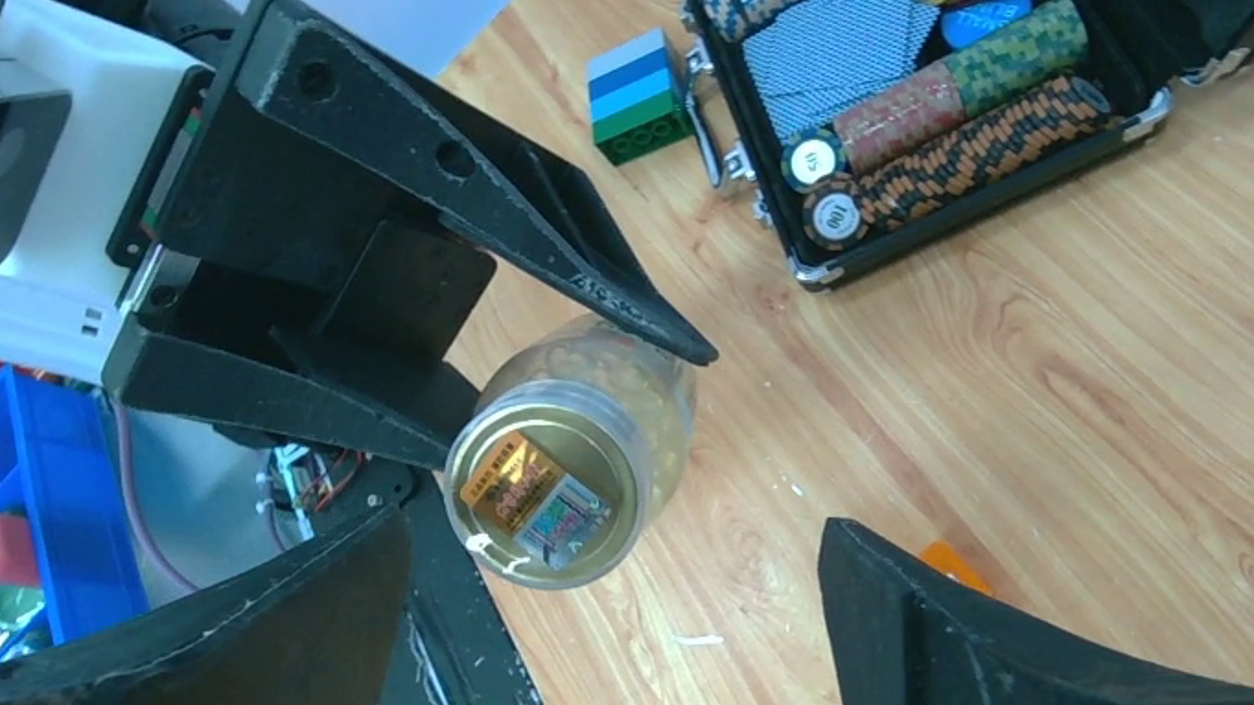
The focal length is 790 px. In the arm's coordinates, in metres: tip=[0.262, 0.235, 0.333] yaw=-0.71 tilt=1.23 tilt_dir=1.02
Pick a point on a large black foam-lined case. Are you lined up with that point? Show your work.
Large black foam-lined case: pixel (1162, 37)
Going straight down, the gripper lands at: (612, 529)
Offset right in the image ≈ 0.174 m
Offset up in the image ≈ 0.284 m
Image right, in the arm's axes = (cos(yaw), sin(yaw)) = (cos(-0.71), sin(-0.71)) = (0.758, -0.652)
Image up, in the arm's axes = (-sin(yaw), cos(yaw)) = (0.652, 0.758)
Move = offset right × image right + offset up × image up = 0.174 × (0.758, -0.652) + 0.284 × (0.652, 0.758) = (0.317, 0.102) m
Target = tip + move = (0.262, 0.235) + (0.317, 0.102) = (0.579, 0.337) m
Length of the move = √(0.317² + 0.102²) = 0.333 m
Lined up (within 0.02 m)? 0.333 ≥ 0.02, so no
